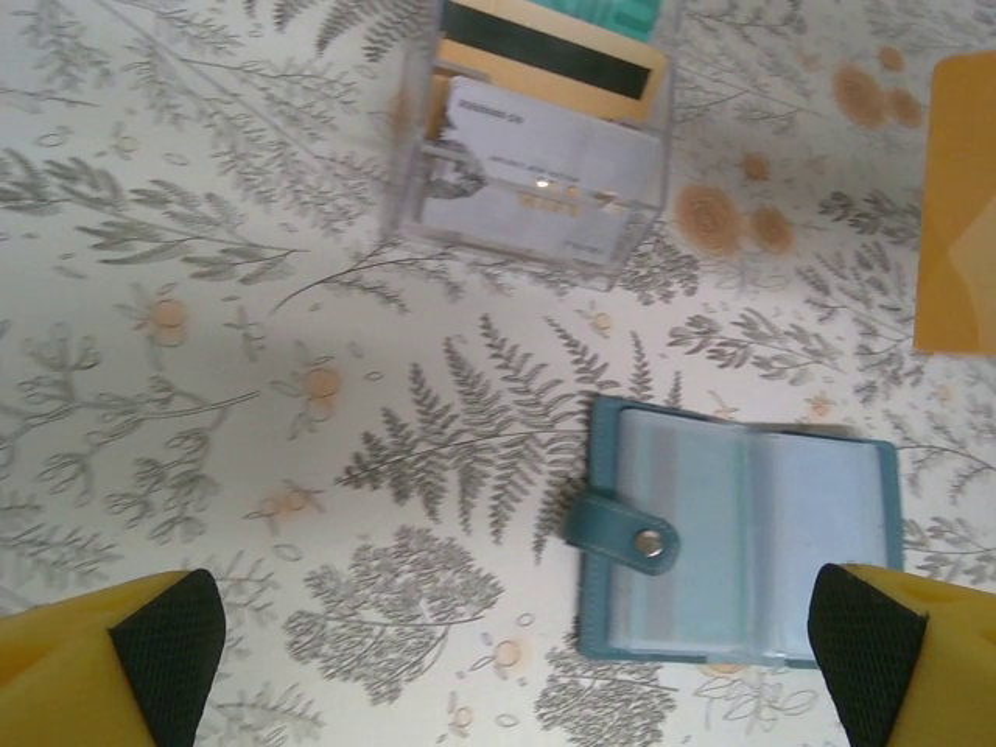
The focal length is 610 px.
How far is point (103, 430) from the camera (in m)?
0.197
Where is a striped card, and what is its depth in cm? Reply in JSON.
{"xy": [545, 63], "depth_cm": 23.7}
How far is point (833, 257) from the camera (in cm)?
33.9
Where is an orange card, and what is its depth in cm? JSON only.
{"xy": [957, 204], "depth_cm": 16.9}
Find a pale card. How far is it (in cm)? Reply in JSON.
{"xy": [545, 179], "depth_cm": 24.4}
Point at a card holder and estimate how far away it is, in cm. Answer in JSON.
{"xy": [749, 537], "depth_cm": 25.9}
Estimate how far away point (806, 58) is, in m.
0.377
